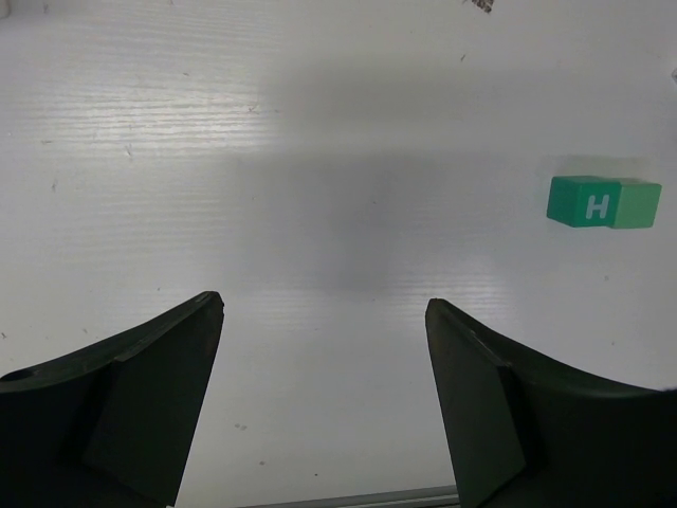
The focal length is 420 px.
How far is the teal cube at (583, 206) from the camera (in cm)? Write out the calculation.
Actual size ~ 3.3 cm
Opposite edges: (580, 226), (588, 176)
Apparent size = sqrt((588 - 580)**2 + (226 - 176)**2) = 51 px
Distance from the camera = focal length * actual size / apparent size = 420 * 3.3 / 51 = 27.2 cm
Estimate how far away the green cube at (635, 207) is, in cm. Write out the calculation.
Actual size ~ 3.2 cm
Opposite edges: (633, 228), (640, 180)
Apparent size = sqrt((640 - 633)**2 + (228 - 180)**2) = 49 px
Distance from the camera = focal length * actual size / apparent size = 420 * 3.2 / 49 = 27.4 cm
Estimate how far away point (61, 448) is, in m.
0.065
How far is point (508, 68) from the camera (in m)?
0.261
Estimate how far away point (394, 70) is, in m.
0.253
